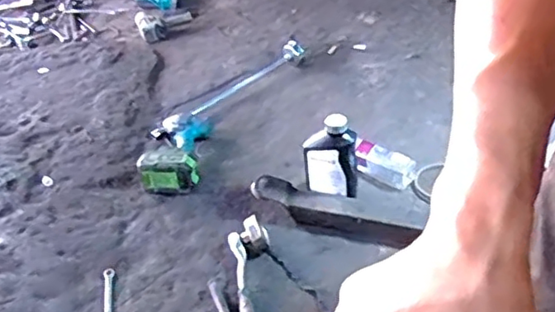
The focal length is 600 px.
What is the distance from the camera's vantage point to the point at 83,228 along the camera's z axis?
4.420 ft

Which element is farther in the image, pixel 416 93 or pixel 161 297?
pixel 416 93

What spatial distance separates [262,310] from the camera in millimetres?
1158

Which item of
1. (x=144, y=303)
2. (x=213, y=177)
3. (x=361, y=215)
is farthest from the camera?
(x=213, y=177)

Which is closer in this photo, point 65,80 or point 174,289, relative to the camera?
point 174,289

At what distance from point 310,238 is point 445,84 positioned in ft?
2.46

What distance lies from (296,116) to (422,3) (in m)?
0.79

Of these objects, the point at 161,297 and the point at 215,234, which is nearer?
the point at 161,297

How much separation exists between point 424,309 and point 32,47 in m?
2.14

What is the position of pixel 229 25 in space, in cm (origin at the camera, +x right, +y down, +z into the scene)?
(-18.0, -48.9, 222.9)

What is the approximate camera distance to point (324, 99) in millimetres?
1780

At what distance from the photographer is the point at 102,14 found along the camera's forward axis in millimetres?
2429

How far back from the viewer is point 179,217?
138.2 centimetres

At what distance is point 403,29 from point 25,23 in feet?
4.91

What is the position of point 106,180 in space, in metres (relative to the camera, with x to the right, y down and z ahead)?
(-0.428, 0.062, 1.484)

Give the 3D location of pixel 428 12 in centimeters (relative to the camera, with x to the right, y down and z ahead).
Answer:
(51.6, -49.5, 212.0)

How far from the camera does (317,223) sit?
4.364 ft

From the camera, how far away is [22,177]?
4.869 ft

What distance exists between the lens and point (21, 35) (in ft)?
7.48

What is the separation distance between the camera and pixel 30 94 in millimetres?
1789

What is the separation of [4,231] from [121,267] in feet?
1.01

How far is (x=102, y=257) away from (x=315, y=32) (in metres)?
1.14

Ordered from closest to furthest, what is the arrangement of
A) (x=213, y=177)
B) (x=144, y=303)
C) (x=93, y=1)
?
(x=144, y=303) < (x=213, y=177) < (x=93, y=1)
